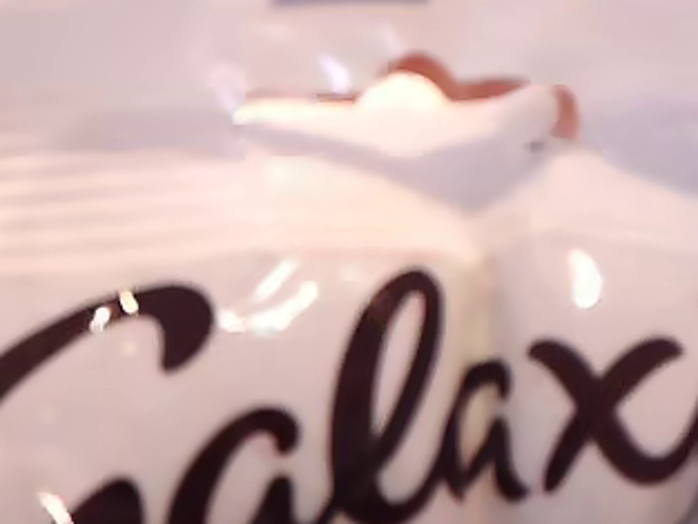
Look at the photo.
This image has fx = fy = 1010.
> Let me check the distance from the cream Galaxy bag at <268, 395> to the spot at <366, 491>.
about 10 millimetres
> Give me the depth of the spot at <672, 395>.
about 72 millimetres
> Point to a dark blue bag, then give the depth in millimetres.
no dark blue bag in this image
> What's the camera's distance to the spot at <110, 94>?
about 71 millimetres
